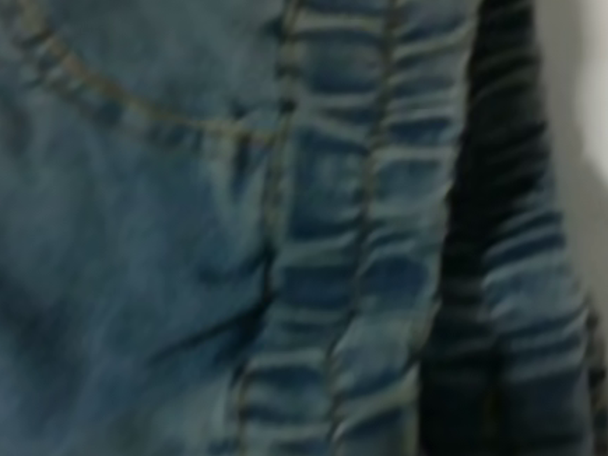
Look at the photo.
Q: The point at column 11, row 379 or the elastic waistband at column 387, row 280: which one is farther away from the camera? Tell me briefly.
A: The point at column 11, row 379 is the farther one.
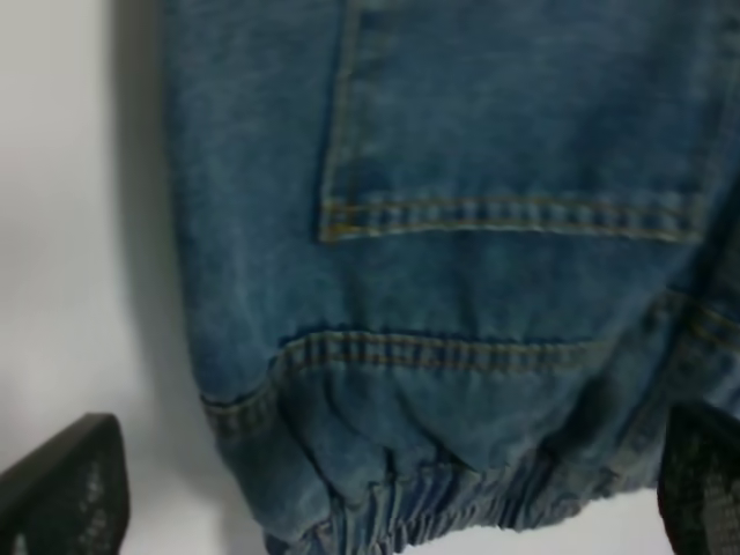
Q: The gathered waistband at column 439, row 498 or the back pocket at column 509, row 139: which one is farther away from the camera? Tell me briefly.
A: The gathered waistband is the farther one.
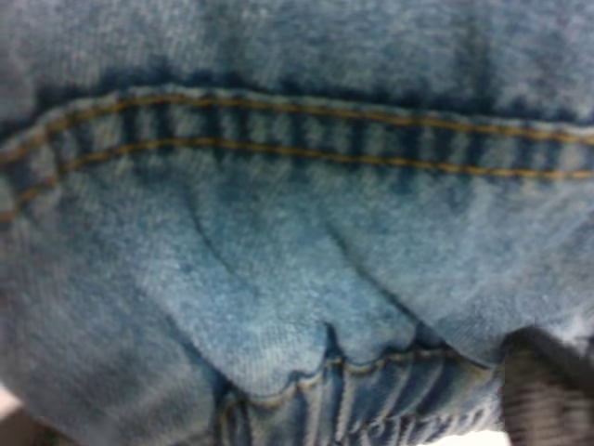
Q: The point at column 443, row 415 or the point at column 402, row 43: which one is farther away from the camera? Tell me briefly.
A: The point at column 443, row 415 is the farther one.
